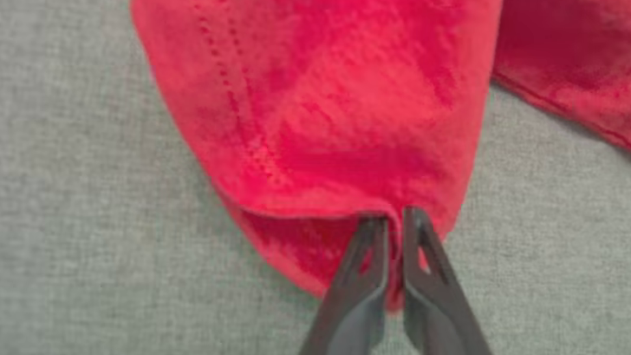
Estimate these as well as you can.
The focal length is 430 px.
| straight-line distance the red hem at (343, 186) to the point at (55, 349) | 8.4 cm |
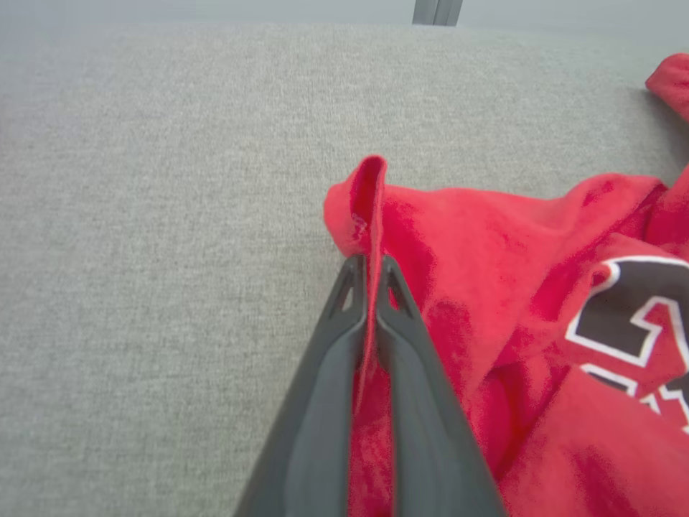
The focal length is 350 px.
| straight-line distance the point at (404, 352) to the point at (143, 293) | 11.8 cm |
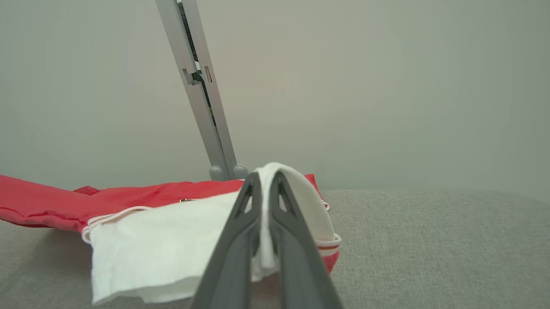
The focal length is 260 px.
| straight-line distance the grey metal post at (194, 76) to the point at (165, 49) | 8.1 cm |
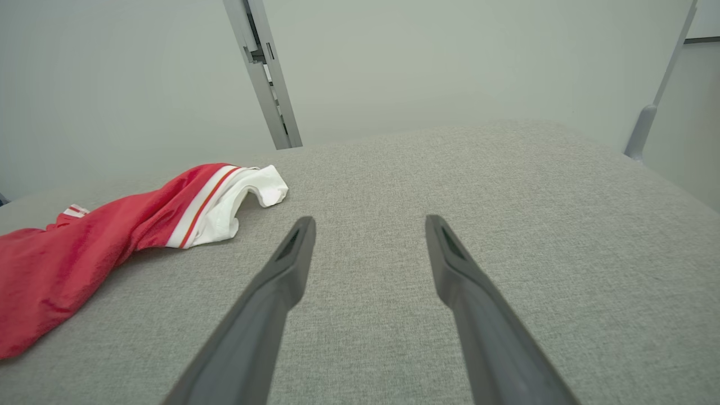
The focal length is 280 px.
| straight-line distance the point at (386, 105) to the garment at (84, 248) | 62.9 cm |
